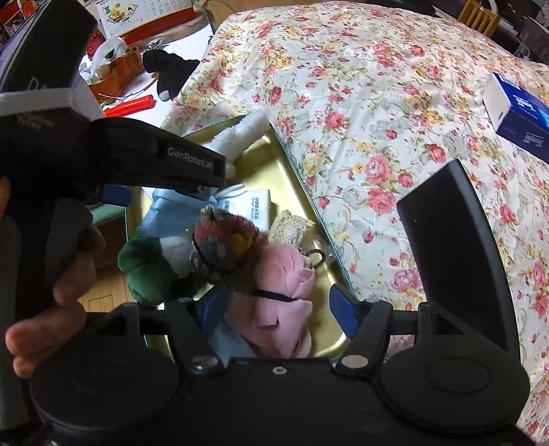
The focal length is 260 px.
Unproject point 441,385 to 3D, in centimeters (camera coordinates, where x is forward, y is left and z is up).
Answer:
(4.2, -3.7, -3.6)

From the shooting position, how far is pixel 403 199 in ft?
0.629

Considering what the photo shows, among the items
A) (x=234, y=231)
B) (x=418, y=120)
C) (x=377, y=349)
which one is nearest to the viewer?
(x=377, y=349)

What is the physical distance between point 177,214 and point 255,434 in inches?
7.84

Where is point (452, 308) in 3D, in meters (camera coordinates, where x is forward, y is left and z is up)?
(0.152, -0.126, -0.060)

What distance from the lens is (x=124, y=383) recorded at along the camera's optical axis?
42 millimetres

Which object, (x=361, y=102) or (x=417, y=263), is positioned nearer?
(x=417, y=263)

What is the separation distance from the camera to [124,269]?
0.209 metres

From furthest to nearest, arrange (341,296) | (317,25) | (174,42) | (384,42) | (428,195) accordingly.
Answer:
(174,42), (317,25), (384,42), (428,195), (341,296)

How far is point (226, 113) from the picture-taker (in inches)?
12.55

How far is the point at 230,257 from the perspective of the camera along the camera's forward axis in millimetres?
196

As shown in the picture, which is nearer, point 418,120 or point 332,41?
point 418,120

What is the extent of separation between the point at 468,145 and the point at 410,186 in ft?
0.359

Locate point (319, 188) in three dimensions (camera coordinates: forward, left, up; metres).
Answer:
(0.251, -0.038, 0.039)

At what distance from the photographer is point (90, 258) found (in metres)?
0.103

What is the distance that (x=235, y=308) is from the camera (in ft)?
0.641

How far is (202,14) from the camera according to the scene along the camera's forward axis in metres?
0.507

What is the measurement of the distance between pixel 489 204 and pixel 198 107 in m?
0.359

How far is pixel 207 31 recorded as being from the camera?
504mm

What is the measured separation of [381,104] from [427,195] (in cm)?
13.7

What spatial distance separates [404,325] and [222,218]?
157 millimetres

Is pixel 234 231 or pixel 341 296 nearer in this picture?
pixel 341 296

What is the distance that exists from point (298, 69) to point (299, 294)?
10.84 inches
